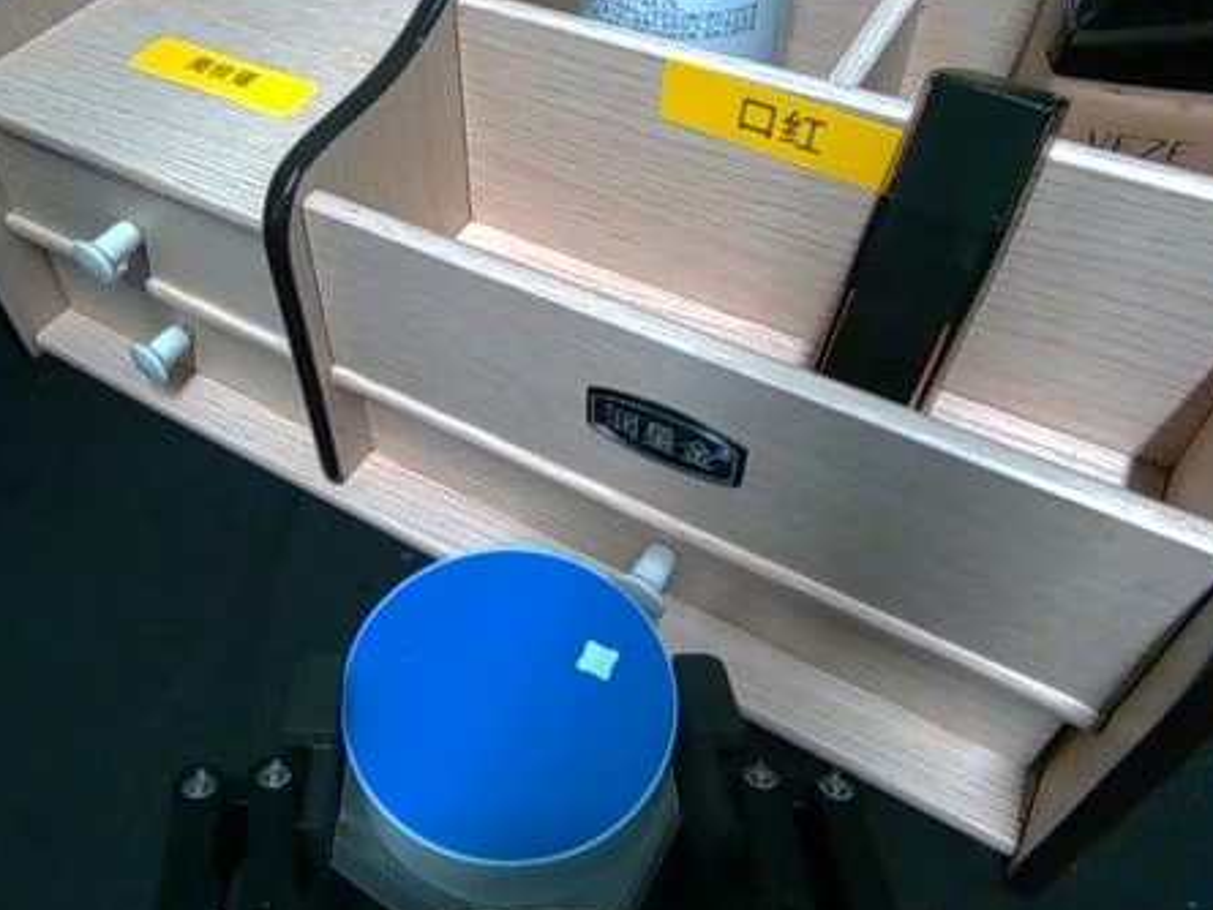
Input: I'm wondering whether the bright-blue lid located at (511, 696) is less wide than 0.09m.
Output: Yes.
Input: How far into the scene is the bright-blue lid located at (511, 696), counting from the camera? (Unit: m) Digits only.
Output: 0.151
